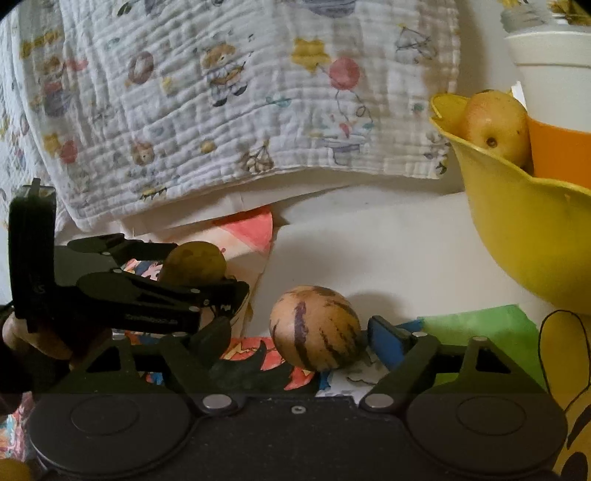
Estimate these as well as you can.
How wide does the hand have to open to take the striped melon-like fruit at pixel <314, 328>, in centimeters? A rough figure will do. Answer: I'd say 5cm.
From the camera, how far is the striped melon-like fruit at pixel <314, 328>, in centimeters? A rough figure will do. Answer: Its depth is about 13cm.
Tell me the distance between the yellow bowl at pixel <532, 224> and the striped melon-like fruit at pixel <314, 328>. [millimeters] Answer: Best guess: 115mm.
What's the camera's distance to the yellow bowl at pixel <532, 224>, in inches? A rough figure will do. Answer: Looks like 4in.
